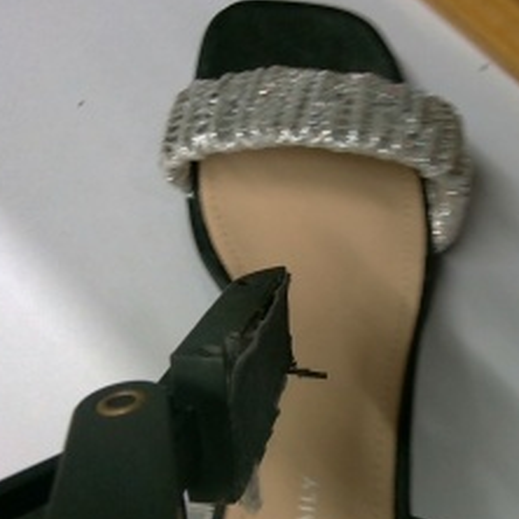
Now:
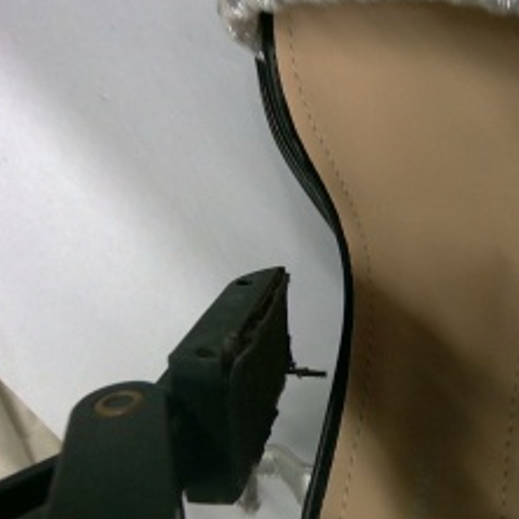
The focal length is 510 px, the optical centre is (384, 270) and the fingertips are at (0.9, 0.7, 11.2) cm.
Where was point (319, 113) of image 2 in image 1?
[232, 231]
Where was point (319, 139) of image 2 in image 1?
[231, 249]
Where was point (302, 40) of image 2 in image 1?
[220, 183]
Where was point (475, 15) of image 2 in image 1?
[327, 155]
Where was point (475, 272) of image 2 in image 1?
[348, 332]
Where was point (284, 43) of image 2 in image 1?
[207, 185]
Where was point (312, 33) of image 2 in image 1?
[226, 177]
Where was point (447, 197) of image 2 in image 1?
[326, 283]
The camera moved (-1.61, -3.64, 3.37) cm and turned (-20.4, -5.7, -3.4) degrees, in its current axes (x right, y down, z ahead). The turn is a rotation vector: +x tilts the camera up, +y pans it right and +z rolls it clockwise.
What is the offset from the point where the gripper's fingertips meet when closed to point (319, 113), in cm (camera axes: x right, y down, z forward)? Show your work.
In image 1: (232, 231)
Lens distortion: small
Corrected for the turn = (232, 231) rotated by (20.4, 5.7, 3.4) degrees = (283, 30)
Shift in y = 30 - 113 = -83 px
Pixels from centre = 30 - 270 = -240 px
Depth = (focal length * move down - pixels from centre * move ahead) / shift = (510 * (-3.64) - (-240) * 3.37) / (-83) = (-1856.4 - (-808.8)) / (-83) = -1047.6 / (-83) = 12.6 cm
Right of the camera = (x - centre x) * depth / focal length = (319 - 384) * 12.6 / 510 = -1.6 cm
Down from the camera = (y - centre y) * depth / focal length = (113 - 270) * 12.6 / 510 = -3.9 cm
From the fingertips = (right, down, depth) - fingertips = (-1.6, -3.9, 12.6) - (0.9, 0.7, 11.2) = (-2.5, -4.6, 1.4) cm
If I closed now, would that point be between the fingertips? no
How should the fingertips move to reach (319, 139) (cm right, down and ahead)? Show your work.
In image 1: (231, 249)
Lens distortion: small
Corrected for the turn = (231, 249) rotated by (20.4, 5.7, 3.4) degrees = (282, 51)
Shift in y = 51 - 139 = -88 px
Pixels from centre = 51 - 270 = -219 px
Depth = (focal length * move down - pixels from centre * move ahead) / shift = (510 * (-3.64) - (-219) * 3.37) / (-88) = (-1856.4 - (-738.03)) / (-88) = -1118.37 / (-88) = 12.7 cm
Right of the camera = (x - centre x) * depth / focal length = (319 - 384) * 12.7 / 510 = -1.6 cm
Down from the camera = (y - centre y) * depth / focal length = (139 - 270) * 12.7 / 510 = -3.3 cm
From the fingertips = (right, down, depth) - fingertips = (-1.6, -3.3, 12.7) - (0.9, 0.7, 11.2) = (-2.5, -4.0, 1.5) cm
If I closed now, would that point be between the fingertips? no
